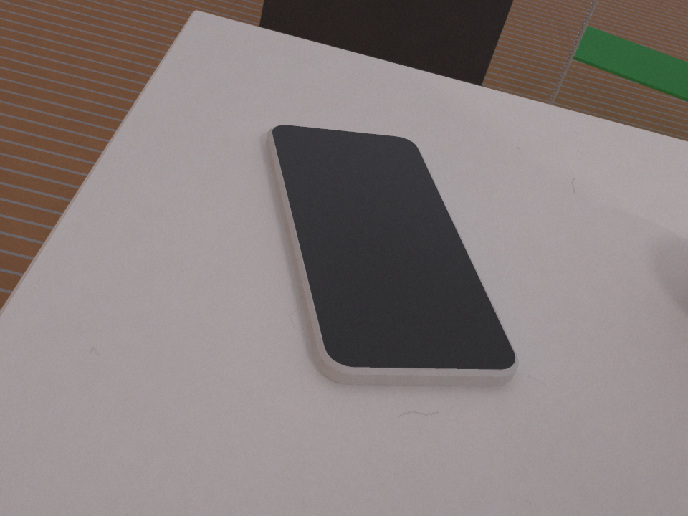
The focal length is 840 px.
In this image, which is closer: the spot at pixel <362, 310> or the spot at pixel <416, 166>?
the spot at pixel <362, 310>
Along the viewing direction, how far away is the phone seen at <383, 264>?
33.8 centimetres
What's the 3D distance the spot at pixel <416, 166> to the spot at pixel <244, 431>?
18.1 centimetres
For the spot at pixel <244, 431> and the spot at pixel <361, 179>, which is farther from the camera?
the spot at pixel <361, 179>
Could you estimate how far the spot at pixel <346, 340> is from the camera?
29.9 centimetres
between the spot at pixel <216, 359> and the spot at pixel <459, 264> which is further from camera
the spot at pixel <459, 264>
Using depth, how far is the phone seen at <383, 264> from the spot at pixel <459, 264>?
3.5 centimetres
